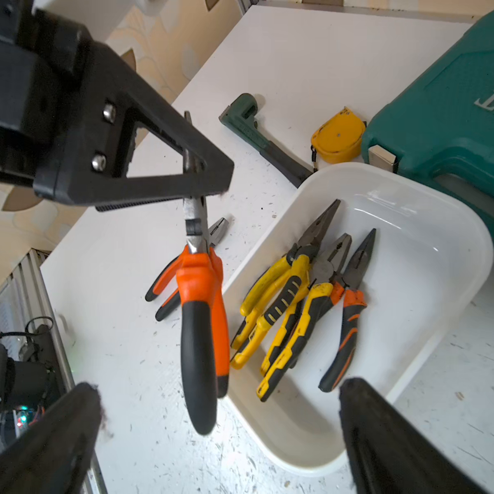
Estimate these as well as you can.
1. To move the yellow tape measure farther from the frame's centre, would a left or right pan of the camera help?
left
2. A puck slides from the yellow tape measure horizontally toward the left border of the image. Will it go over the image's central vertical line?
yes
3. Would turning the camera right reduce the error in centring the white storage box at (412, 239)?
yes
